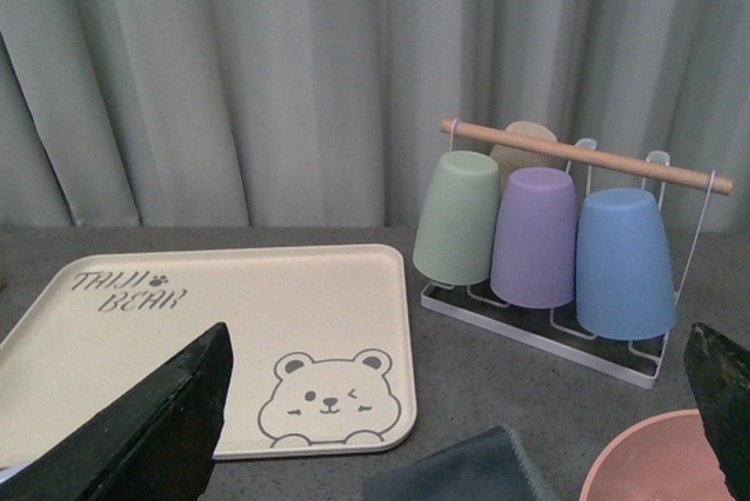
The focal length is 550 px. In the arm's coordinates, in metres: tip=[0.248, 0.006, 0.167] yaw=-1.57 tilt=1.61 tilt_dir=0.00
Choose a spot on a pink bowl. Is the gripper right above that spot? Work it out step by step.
Pink bowl: at (652, 447)
Where the gripper would land: below the picture
Offset right in the picture ≈ 0.135 m
Offset up in the picture ≈ 0.145 m
Picture right, in the arm's axes = (cos(yaw), sin(yaw)) = (cos(-1.57), sin(-1.57)) = (0.001, -1.000)
Picture up, in the arm's axes = (-sin(yaw), cos(yaw)) = (1.000, 0.001)
Move = offset right × picture right + offset up × picture up = 0.135 × (0.001, -1.000) + 0.145 × (1.000, 0.001) = (0.145, -0.135) m
New position = tip + move = (0.248, 0.006) + (0.145, -0.135) = (0.393, -0.129) m
Length of the move = √(0.145² + (-0.135)²) = 0.198 m
Lined up (within 0.02 m)? 0.198 ≥ 0.02, so no
